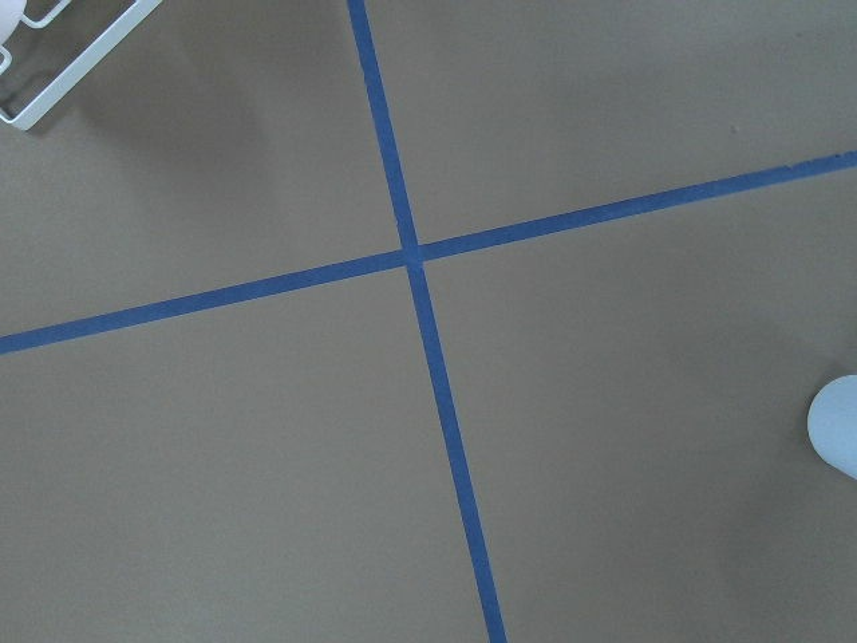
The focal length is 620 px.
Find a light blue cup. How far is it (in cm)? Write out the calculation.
Location: (837, 425)
Edge pixels: (831, 381), (831, 465)
Apparent size = 465 - 381 = 84 px
Actual size ≈ 5.0 cm
Depth = focal length × actual size / apparent size = 620 × 5.0 / 84 = 36.9 cm
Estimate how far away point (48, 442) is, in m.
0.362
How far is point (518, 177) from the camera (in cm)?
37.0
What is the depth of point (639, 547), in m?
0.373
